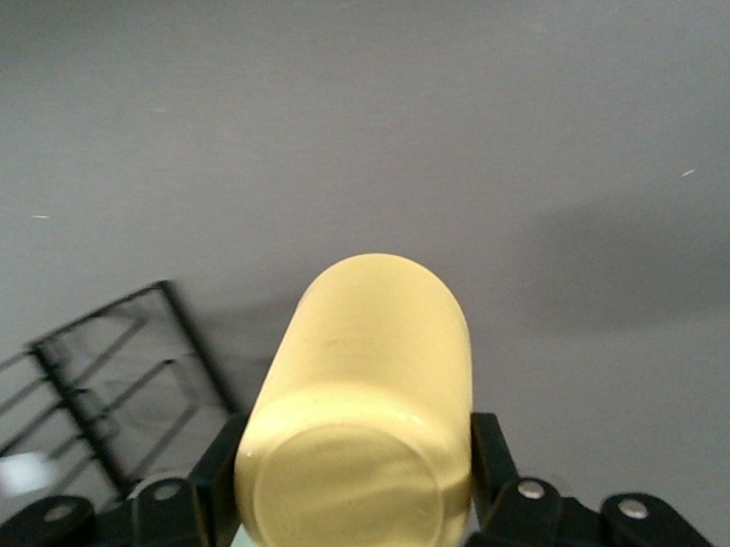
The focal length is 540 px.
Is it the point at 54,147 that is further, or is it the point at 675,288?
the point at 54,147

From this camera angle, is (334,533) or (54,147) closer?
(334,533)

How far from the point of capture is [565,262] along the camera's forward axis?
33.9cm

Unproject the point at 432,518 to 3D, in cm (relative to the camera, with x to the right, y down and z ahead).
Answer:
(1.6, 5.8, 12.7)

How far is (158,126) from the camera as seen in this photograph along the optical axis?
36.4 cm

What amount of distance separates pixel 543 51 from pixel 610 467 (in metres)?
0.286

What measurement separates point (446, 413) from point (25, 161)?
15.32 inches

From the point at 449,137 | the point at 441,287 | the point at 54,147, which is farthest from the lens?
the point at 54,147

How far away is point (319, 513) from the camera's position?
12.8 cm

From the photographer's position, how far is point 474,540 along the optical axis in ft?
0.300

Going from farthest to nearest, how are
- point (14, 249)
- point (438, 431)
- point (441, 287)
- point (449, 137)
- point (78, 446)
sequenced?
point (78, 446) → point (14, 249) → point (449, 137) → point (441, 287) → point (438, 431)

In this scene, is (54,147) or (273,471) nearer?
(273,471)

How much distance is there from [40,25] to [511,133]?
0.319 meters

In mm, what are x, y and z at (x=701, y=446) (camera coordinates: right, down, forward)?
(231, 119, 358)

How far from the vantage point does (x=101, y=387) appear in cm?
43.8

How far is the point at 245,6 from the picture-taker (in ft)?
1.083

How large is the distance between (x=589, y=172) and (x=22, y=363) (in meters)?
0.453

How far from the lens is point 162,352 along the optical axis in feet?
1.369

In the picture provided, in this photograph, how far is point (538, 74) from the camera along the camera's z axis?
0.309 metres

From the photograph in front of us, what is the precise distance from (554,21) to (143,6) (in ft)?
0.842

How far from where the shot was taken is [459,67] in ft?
1.038

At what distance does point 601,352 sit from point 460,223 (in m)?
0.129

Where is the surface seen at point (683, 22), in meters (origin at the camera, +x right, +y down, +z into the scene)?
(0.179, -0.141, 0.286)
